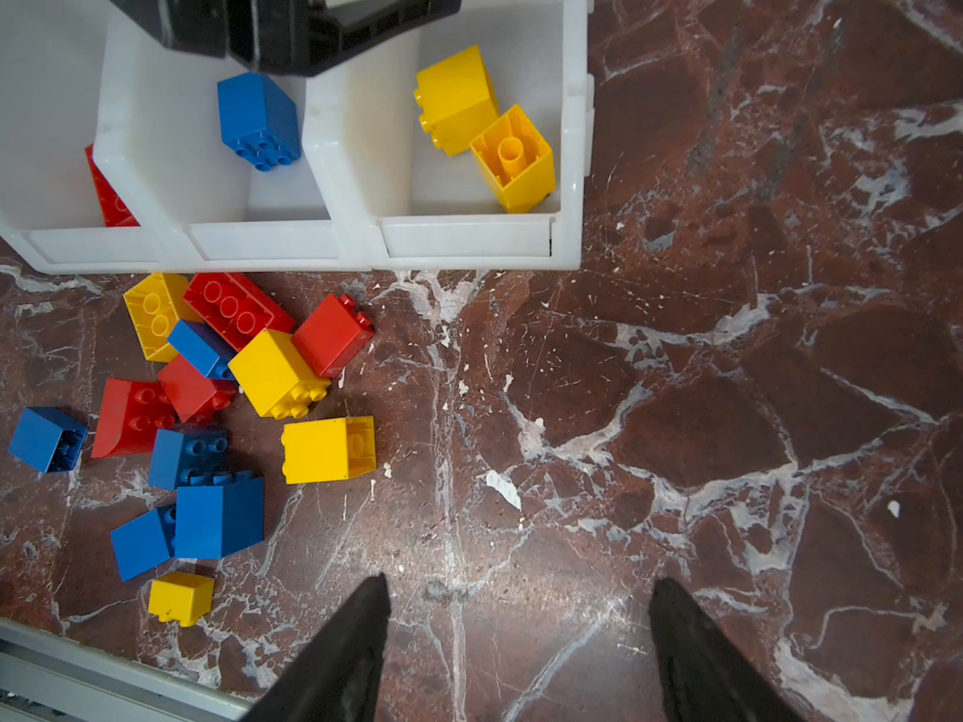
To check whether a tray fits between them, you run a ruler from the yellow brick at x=278, y=379 toward the blue lego at x=49, y=437. Which way in the picture does it point, left or right? Format: JSON
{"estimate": "left"}

If the yellow brick at x=278, y=379 swapped spots with whatever lies at the centre of the frame, would the yellow brick at x=278, y=379 head left or right? Format: JSON
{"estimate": "right"}

A person faces the camera. To push the blue lego at x=49, y=437 toward the red lego at x=334, y=334, which way should they slide it, their left or right? Format: JSON
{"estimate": "left"}

